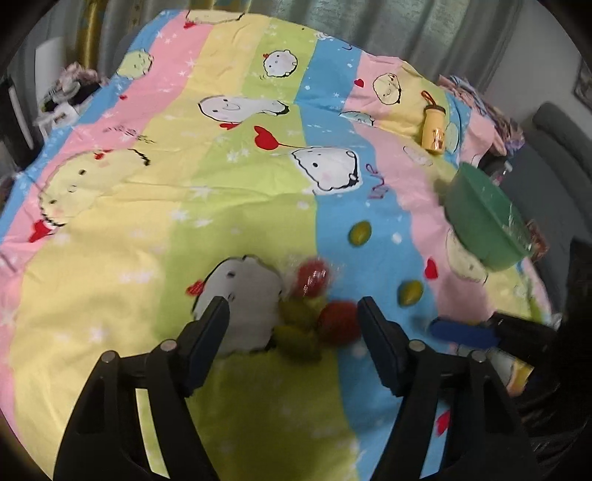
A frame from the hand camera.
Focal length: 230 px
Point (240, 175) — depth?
21.4 centimeters
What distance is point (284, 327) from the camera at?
13.5 centimeters
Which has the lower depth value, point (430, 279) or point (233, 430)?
point (233, 430)
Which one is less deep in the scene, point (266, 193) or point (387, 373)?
point (387, 373)
